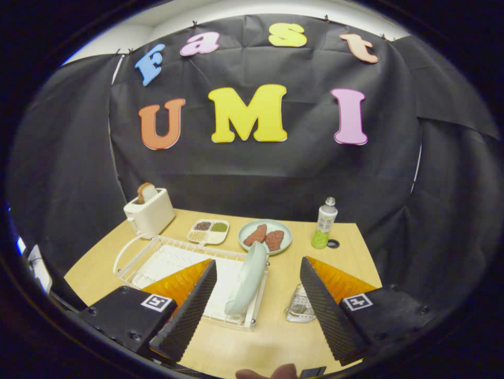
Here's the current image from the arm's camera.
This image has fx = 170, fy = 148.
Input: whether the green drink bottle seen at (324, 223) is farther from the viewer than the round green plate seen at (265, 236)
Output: no
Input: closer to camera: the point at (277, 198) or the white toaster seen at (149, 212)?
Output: Going with the white toaster seen at (149, 212).
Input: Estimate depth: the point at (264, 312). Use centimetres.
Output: It's about 32.7 cm away.
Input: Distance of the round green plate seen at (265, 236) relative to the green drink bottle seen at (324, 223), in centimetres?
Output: It's about 23.6 cm.
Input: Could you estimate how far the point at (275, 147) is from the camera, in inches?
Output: The point at (275, 147) sits about 28.8 in away.
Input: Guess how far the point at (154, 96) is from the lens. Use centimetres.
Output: Depth: 67.1 cm.
